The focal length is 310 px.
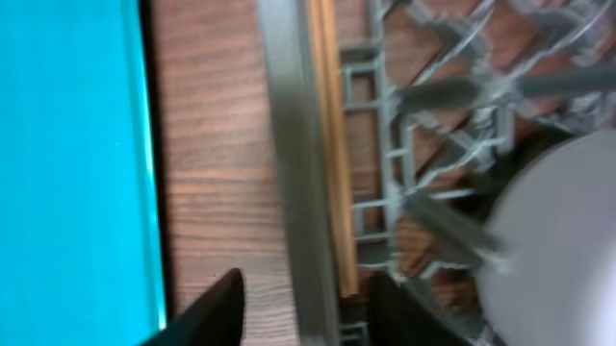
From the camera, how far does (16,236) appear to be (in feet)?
0.60

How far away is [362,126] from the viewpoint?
0.17 m

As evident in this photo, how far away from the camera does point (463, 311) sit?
185mm

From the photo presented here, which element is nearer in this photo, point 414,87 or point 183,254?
point 414,87

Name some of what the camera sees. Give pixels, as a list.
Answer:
- blurred white dish (557, 239)
- wooden chopstick (331, 144)

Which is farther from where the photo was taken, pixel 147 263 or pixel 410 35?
pixel 147 263

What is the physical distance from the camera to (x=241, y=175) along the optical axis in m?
0.18

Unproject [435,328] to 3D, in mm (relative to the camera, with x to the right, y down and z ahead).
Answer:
(25, 31, 61)

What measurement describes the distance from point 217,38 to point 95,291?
6.56 inches

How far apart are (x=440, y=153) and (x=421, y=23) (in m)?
0.07

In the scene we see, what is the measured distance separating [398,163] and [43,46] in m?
0.20

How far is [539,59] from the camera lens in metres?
0.16

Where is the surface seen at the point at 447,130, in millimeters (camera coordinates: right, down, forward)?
(76, -22, 167)

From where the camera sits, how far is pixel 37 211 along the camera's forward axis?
0.589 ft

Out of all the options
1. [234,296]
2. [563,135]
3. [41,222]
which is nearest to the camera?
[234,296]

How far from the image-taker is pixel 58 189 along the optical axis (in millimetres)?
178

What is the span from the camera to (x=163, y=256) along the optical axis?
18.6 centimetres

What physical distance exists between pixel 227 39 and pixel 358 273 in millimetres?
149
